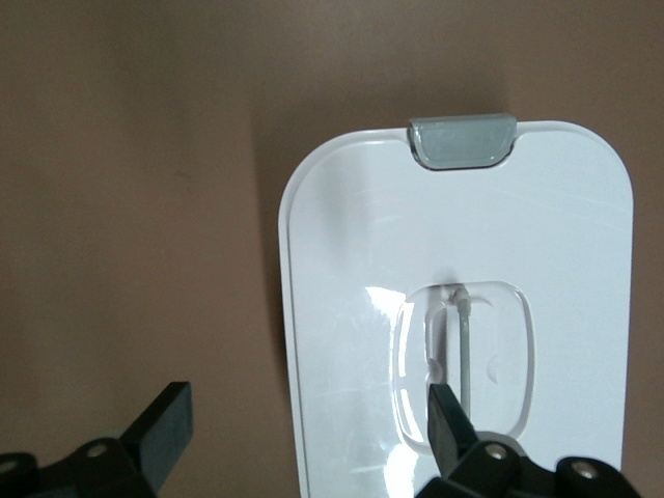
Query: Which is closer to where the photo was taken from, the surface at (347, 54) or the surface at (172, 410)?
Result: surface at (172, 410)
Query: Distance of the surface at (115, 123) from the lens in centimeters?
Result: 38.6
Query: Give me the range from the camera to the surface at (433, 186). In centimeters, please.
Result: 25.4
